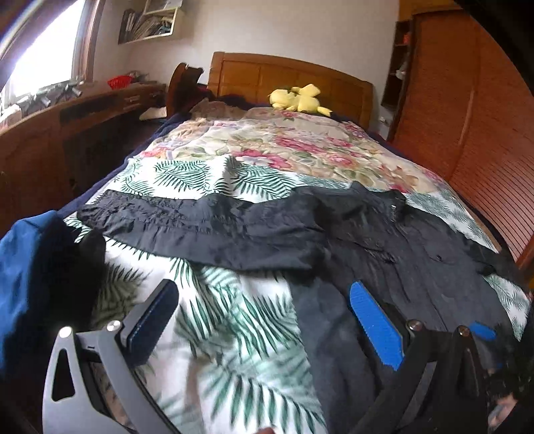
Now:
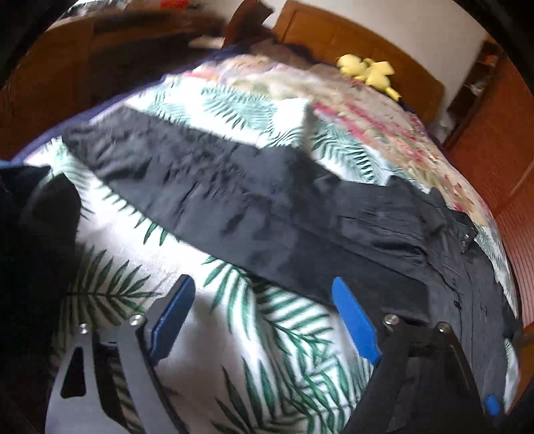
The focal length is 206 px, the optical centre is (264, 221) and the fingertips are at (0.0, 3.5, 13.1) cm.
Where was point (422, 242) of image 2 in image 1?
[315, 224]
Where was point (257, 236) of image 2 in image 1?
[191, 244]
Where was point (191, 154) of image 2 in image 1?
[155, 213]
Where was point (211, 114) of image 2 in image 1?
[164, 185]
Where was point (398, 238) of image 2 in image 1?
[289, 227]
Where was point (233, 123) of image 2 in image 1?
[179, 187]
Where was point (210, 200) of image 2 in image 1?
[167, 233]
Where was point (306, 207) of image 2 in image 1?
[222, 225]
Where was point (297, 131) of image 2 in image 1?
[219, 182]
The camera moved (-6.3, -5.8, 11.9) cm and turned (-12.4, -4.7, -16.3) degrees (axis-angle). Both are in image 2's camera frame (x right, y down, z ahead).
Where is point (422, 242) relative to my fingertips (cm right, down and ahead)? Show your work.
Match in image 1: (315, 224)
Lens distortion: too large to triangulate
Estimated depth ≈ 16.8 cm
Right of the camera ≈ 16.6 cm
Down from the camera ≈ 2.2 cm
From the fingertips = (right, down, depth) - fingertips = (16.6, 2.2, 16.8) - (0.0, 3.5, 13.1) = (16.6, -1.3, 3.7) cm
Between the fingers? no
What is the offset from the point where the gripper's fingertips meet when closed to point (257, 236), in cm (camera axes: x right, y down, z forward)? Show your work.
Match in image 1: (191, 244)
Lens distortion: small
With the camera's turn undone = (191, 244) rotated by (12.4, 4.7, 16.3) degrees = (212, 181)
Disparity in y = 181 - 236 = -55 px
Pixels from centre = 181 - 221 = -40 px
Depth = (focal length · move down - pixels from centre · move ahead) / disparity = (206 · (-5.8) - (-40) · 11.9) / (-55) = (-1194.8 - (-476)) / (-55) = -718.8 / (-55) = 13.1 cm
Right of the camera = (x - centre x) · depth / focal length = (257 - 264) · 13.1 / 206 = -0.4 cm
Down from the camera = (y - centre y) · depth / focal length = (236 - 221) · 13.1 / 206 = 1.0 cm
From the fingertips = (right, down, depth) - fingertips = (-0.4, 1.0, 13.1) - (0.0, 3.5, 13.1) = (-0.4, -2.5, 0.0) cm
Between the fingers? no
